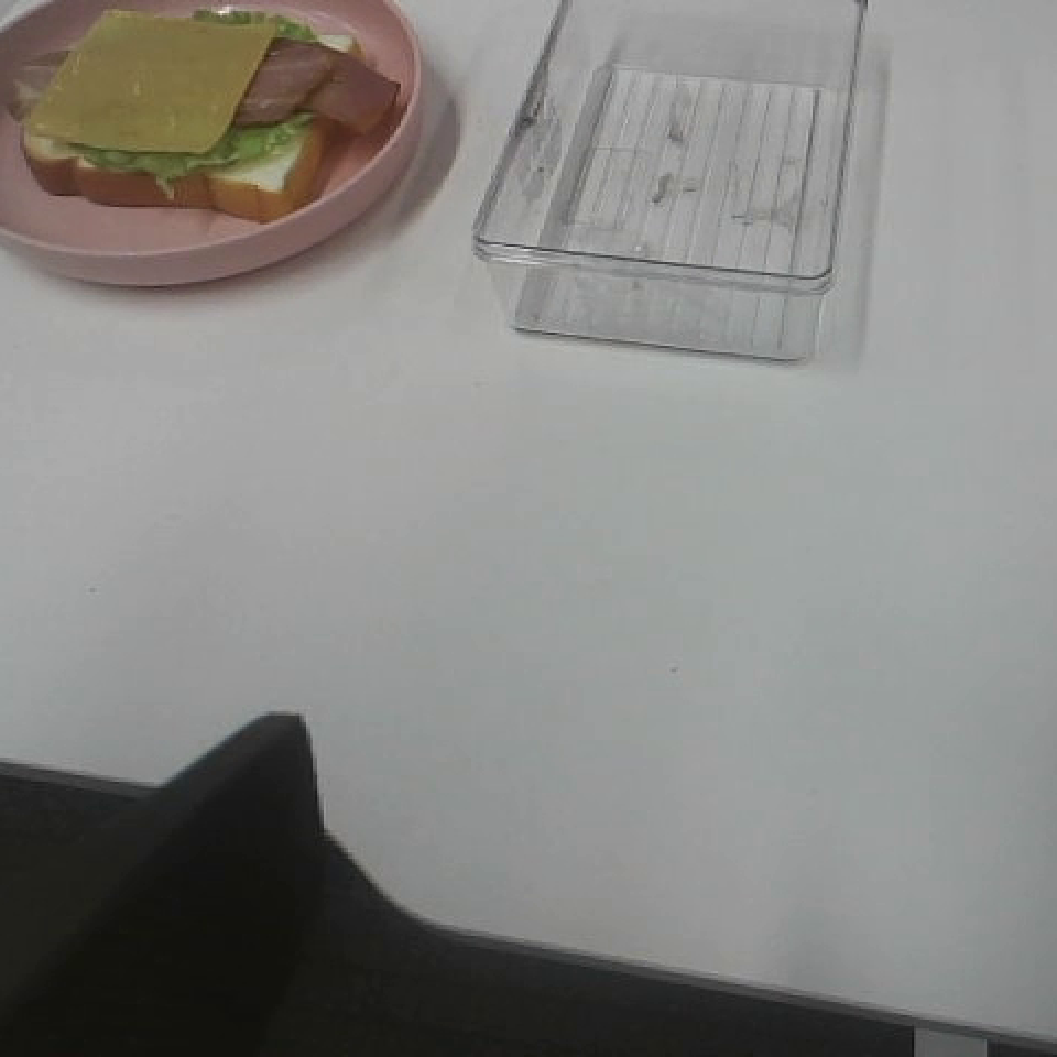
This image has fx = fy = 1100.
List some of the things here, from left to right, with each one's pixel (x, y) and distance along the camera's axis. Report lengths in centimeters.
- sandwich: [236, 113]; 45.5 cm
- clear plastic container: [670, 172]; 48.1 cm

